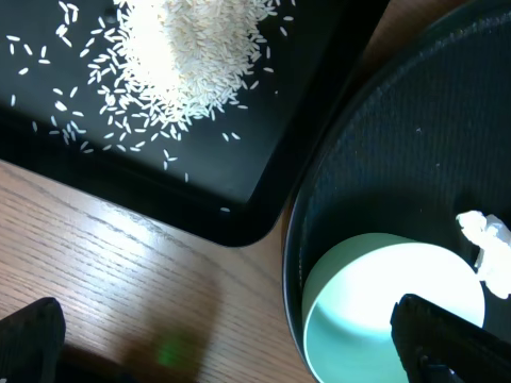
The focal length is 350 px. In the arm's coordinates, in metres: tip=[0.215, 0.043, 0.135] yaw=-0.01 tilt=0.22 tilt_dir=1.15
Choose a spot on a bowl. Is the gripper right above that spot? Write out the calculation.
Bowl: at (379, 266)
Going straight down, the gripper lands at: (209, 186)
Offset right in the image ≈ 0.125 m
Offset up in the image ≈ -0.061 m
Image right, in the arm's axes = (cos(yaw), sin(yaw)) = (cos(-0.01), sin(-0.01)) = (1.000, -0.010)
Image up, in the arm's axes = (-sin(yaw), cos(yaw)) = (0.010, 1.000)
Move = offset right × image right + offset up × image up = 0.125 × (1.000, -0.010) + (-0.061) × (0.010, 1.000) = (0.124, -0.062) m
New position = tip + move = (0.215, 0.043) + (0.124, -0.062) = (0.339, -0.019) m
Distance to move = √(0.124² + (-0.062)²) = 0.139 m
Lined up (within 0.02 m)? 0.139 ≥ 0.02, so no
